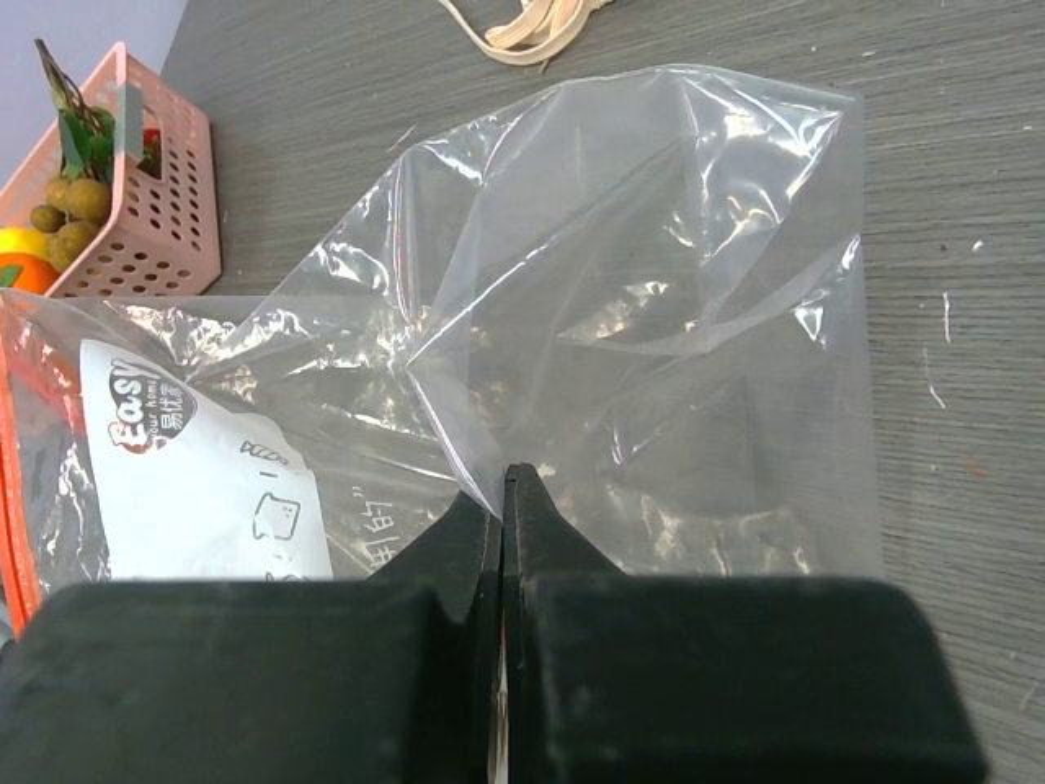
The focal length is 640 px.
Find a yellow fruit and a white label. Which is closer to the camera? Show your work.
Yellow fruit: at (88, 196), depth ≈ 42.5 cm
White label: at (208, 494), depth ≈ 15.2 cm
Compare the depths: 15.2 < 42.5
Answer: white label
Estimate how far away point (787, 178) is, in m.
0.237
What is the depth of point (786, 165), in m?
0.238
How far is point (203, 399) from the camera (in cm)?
17.0
